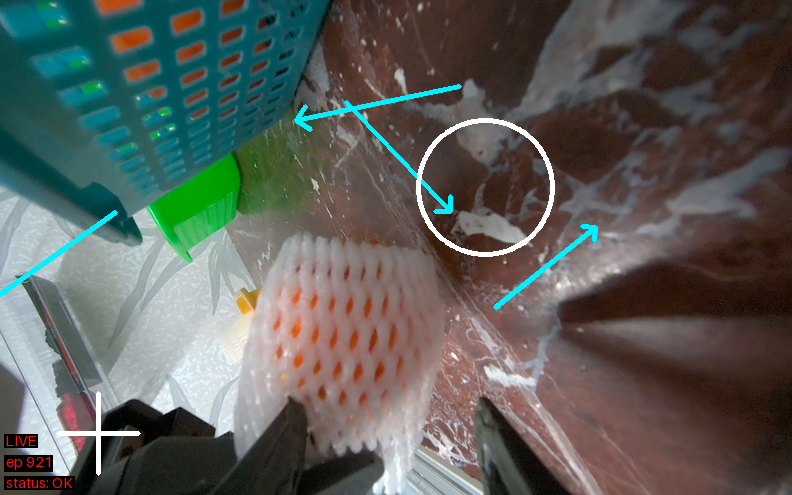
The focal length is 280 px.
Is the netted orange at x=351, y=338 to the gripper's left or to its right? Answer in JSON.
{"estimate": "left"}

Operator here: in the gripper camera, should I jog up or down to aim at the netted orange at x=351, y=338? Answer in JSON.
{"estimate": "up"}

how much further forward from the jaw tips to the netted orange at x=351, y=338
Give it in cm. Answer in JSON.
{"estimate_cm": 0.9}

